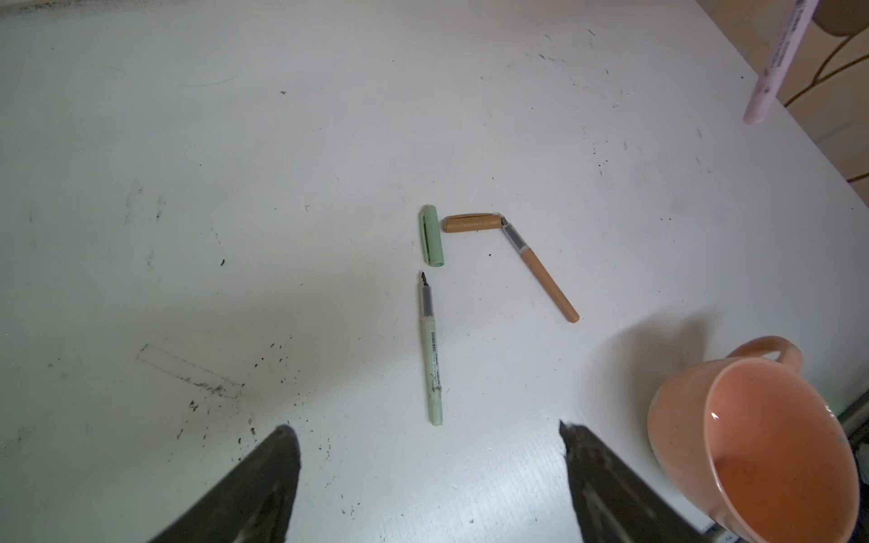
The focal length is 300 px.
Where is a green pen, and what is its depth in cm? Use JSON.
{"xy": [427, 321], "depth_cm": 27.3}
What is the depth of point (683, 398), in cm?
22.9
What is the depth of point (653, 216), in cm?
34.7
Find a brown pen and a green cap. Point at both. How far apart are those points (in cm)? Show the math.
Brown pen: pixel (526, 253), depth ~ 30.4 cm
Green cap: pixel (430, 227), depth ~ 29.7 cm
Gap in the image plane ~ 9.9 cm
Depth gap = 30.4 - 29.7 = 0.7 cm
Straight-line distance = sqrt(gap in the image plane**2 + depth gap**2) = sqrt(9.9**2 + 0.7**2) = 9.9 cm
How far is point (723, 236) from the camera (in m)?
0.352
